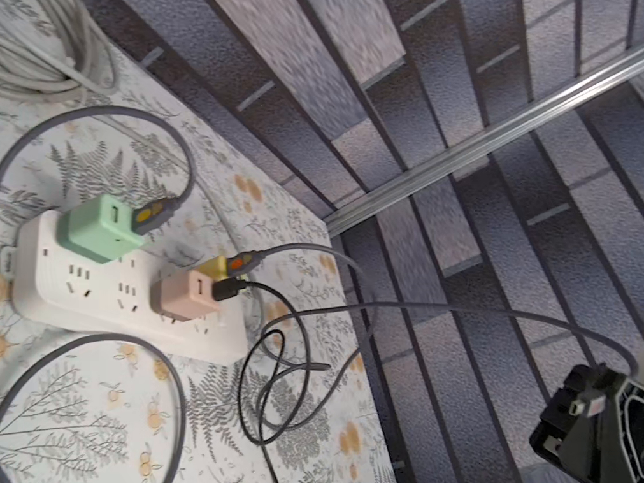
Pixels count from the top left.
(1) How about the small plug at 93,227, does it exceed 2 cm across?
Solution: Yes.
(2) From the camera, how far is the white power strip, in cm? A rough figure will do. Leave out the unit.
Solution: 30
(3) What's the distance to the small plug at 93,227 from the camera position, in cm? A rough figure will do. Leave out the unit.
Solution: 29
